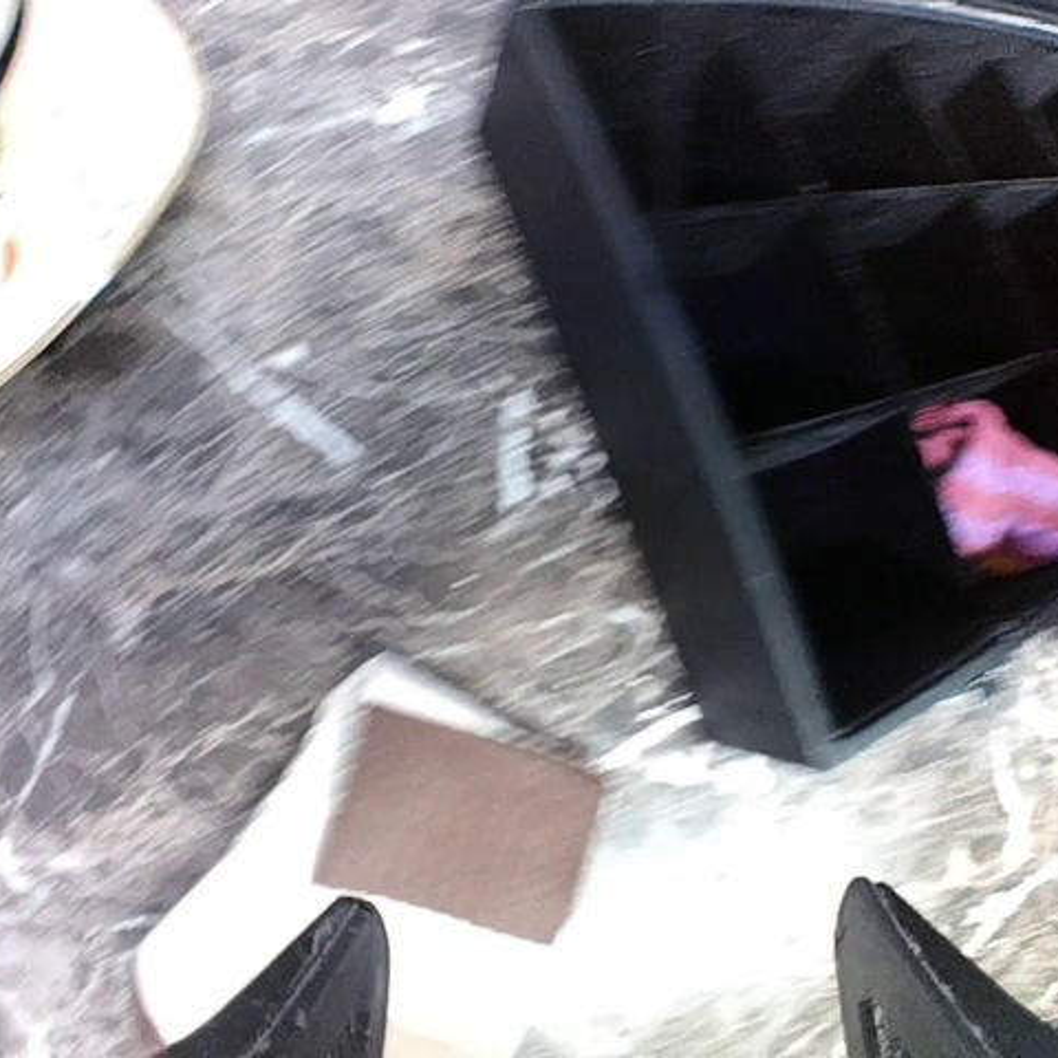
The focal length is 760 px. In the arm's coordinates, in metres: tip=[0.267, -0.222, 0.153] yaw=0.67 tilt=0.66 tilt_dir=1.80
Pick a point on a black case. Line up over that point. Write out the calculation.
Black case: pixel (807, 221)
Going straight down, the gripper lands at: (476, 784)
Error right in the image: about 0.103 m
Error up in the image: about 0.177 m
Image right, in the arm's axes = (cos(yaw), sin(yaw)) = (cos(0.67), sin(0.67)) = (0.784, 0.621)
Image up, in the arm's axes = (-sin(yaw), cos(yaw)) = (-0.621, 0.784)
Move = error right * image right + error up * image up = 0.103 * (0.784, 0.621) + 0.177 * (-0.621, 0.784) = (-0.029, 0.203) m
Target = tip + move = (0.267, -0.222) + (-0.029, 0.203) = (0.238, -0.019) m
Length of the move = sqrt((-0.029)^2 + 0.203^2) = 0.205 m
Lined up already (within 0.02 m)? 0.205 >= 0.02, so no
